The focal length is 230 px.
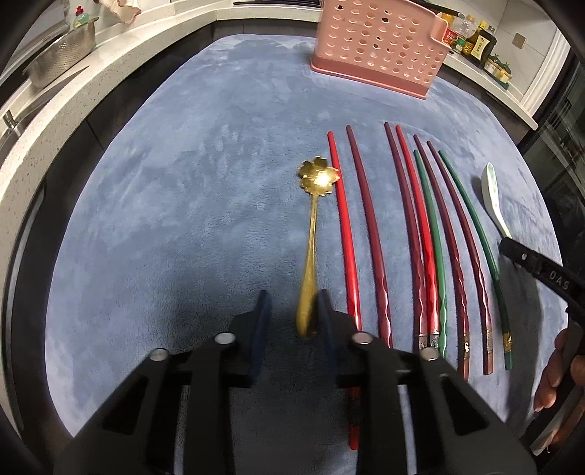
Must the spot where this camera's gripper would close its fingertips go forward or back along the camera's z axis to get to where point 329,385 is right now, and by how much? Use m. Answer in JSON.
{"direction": "back", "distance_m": 0.024}

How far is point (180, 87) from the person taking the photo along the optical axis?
0.210 meters

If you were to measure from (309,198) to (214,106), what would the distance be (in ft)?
0.481

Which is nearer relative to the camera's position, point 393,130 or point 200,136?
point 200,136

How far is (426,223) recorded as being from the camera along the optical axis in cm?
15.3

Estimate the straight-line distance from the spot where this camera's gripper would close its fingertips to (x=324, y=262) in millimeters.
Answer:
28

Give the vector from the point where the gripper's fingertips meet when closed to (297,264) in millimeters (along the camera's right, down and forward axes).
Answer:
(3, -19, 3)

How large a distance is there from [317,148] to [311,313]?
0.422 feet

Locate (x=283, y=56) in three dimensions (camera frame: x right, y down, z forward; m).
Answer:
(-0.015, -0.279, 0.263)

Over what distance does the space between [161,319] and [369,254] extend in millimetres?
137

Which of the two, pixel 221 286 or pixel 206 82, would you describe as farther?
pixel 206 82

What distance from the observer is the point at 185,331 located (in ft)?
0.363

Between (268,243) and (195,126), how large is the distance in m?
0.137

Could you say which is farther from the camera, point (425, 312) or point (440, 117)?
point (440, 117)

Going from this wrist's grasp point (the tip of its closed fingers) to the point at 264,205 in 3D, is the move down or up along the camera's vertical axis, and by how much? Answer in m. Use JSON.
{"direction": "up", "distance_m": 0.056}

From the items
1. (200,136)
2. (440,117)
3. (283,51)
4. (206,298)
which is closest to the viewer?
(206,298)

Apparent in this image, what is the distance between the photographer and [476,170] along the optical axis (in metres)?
0.200

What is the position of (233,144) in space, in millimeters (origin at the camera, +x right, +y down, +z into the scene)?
(-49, -77, 170)

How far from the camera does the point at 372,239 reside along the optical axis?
0.471 ft

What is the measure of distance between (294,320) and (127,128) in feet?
0.838

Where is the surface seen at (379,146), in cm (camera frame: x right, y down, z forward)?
(8.0, -8.4, 18.6)

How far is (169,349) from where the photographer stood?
105mm

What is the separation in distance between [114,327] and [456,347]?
9.32 inches

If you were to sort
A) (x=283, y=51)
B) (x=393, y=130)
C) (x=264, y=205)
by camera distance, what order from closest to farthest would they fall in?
1. (x=264, y=205)
2. (x=393, y=130)
3. (x=283, y=51)

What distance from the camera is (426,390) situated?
0.154ft

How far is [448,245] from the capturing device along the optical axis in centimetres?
15.0

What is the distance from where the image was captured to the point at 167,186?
14.8cm
